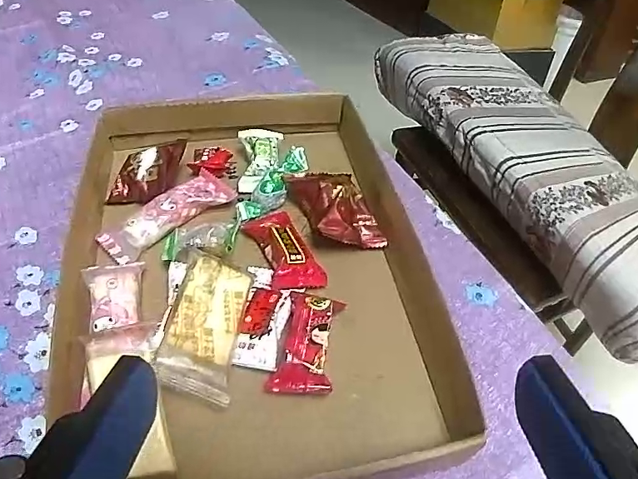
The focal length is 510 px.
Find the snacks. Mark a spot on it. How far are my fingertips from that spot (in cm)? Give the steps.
Where the fingertips would meet: at (341, 360), depth ≈ 12.9 cm
Snacks: at (225, 260), depth ≈ 29.2 cm
Ahead = object depth − fingertip depth = 29.2 − 12.9 = 16.3 cm
Right of the fingertips ≈ -6.6 cm
Down from the fingertips ≈ -1.3 cm
Straight-line distance = √(ahead² + right² + down²) = √(16.3² + (-6.6)² + (-1.3)²) = 17.6 cm
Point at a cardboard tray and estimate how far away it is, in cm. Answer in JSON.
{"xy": [425, 293], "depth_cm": 29.0}
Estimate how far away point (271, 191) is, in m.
0.351
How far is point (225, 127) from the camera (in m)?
0.409
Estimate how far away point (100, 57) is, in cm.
52.1
